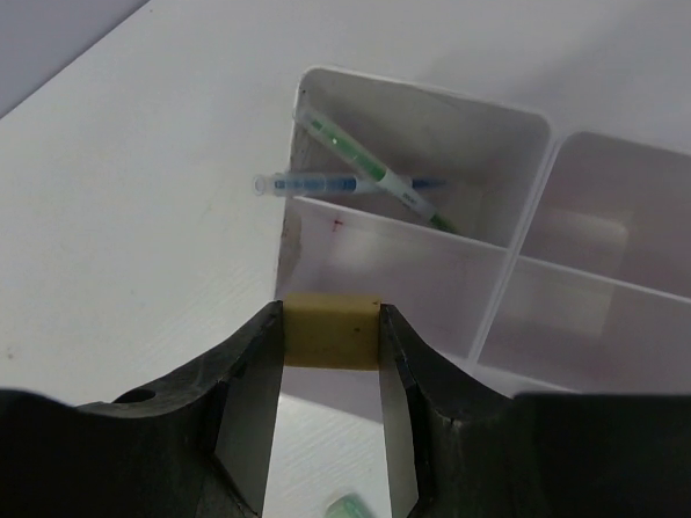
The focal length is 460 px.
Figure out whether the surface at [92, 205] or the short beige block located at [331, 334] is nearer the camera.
short beige block located at [331, 334]
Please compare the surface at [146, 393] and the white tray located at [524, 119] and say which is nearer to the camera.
surface at [146, 393]
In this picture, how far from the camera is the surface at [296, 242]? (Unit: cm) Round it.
22
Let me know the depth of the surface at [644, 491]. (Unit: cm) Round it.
3
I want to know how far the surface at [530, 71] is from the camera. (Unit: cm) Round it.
29
